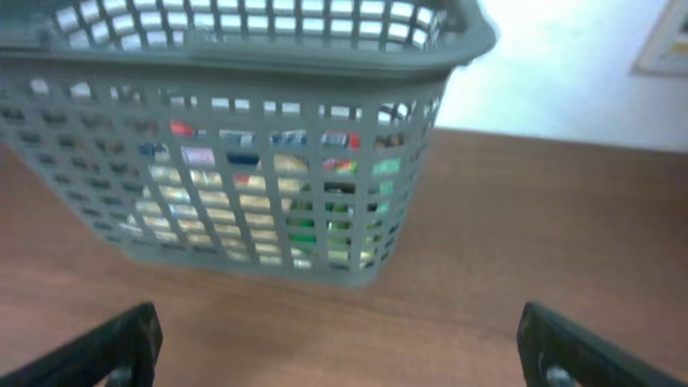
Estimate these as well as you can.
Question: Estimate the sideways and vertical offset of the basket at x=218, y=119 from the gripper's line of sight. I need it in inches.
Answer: 3 in left, 1 in up

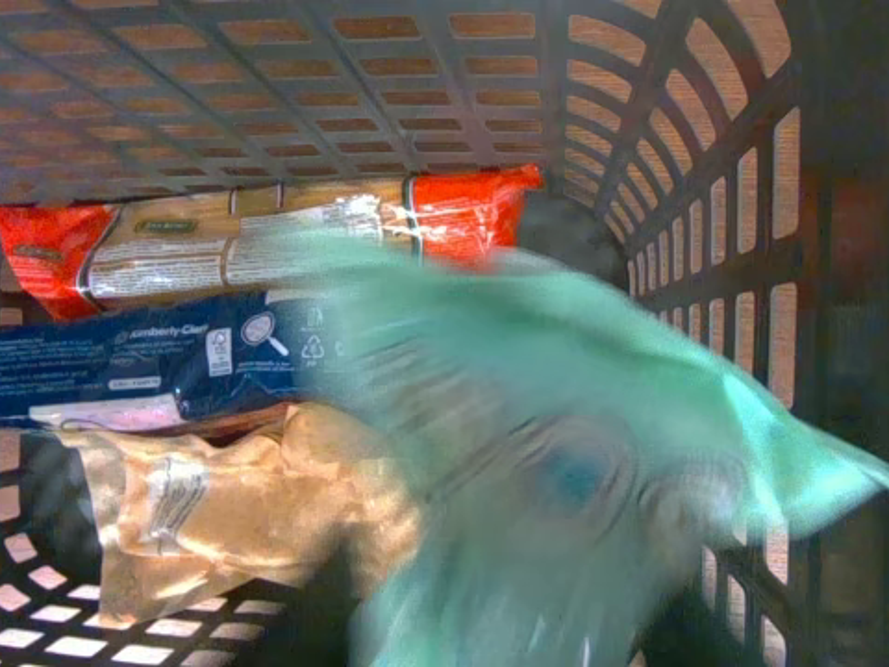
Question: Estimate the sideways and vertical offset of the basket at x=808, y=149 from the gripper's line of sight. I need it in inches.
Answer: 2 in right, 2 in up

